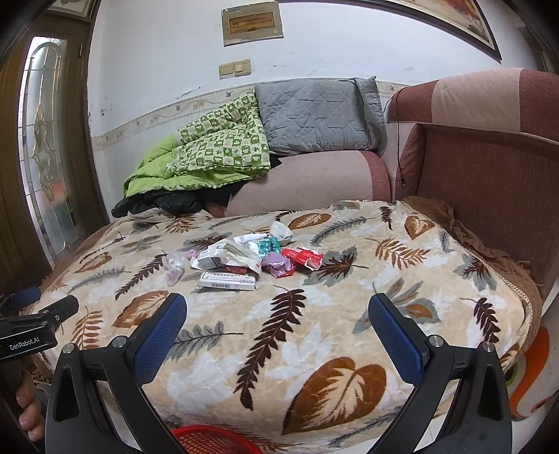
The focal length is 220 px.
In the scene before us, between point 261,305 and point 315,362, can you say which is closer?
point 315,362

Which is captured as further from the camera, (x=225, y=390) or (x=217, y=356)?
(x=217, y=356)

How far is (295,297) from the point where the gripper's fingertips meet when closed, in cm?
26.3

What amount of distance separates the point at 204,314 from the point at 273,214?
50.8 centimetres

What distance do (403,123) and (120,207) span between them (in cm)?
135.3

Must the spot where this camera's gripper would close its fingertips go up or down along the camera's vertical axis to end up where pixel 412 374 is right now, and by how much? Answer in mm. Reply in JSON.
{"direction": "down", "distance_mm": 18}

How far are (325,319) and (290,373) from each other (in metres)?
0.109

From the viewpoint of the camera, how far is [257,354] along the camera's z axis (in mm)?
272

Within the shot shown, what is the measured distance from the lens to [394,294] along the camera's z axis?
0.340m

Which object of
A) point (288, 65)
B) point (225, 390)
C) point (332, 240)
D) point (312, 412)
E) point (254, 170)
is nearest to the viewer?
point (312, 412)

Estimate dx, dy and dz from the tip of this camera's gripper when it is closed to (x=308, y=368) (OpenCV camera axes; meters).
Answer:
(0.039, 0.147, 0.116)

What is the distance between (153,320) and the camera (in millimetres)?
80

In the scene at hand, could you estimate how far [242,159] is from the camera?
0.789 meters

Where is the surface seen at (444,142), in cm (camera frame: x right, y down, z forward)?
(62.1, -33.7, 57.1)

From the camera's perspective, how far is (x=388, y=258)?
0.445 m

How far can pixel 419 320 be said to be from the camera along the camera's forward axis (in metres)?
0.271

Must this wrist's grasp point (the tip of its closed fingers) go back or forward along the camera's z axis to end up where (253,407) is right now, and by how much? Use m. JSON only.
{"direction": "forward", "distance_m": 0.078}

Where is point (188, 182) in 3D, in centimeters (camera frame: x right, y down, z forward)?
(-36.9, -20.4, 80.7)

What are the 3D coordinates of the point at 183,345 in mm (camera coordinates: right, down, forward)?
(-151, 181, 285)

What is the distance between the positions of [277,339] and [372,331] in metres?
0.146

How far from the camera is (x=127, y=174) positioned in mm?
1114

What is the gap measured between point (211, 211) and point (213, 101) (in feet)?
2.010

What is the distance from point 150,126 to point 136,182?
1.561 ft

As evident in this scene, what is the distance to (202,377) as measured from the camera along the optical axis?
23.9cm

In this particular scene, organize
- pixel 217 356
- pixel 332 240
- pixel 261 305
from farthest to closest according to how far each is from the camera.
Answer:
pixel 332 240, pixel 261 305, pixel 217 356

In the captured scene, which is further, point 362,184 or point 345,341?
point 362,184

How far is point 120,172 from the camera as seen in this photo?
1104 millimetres
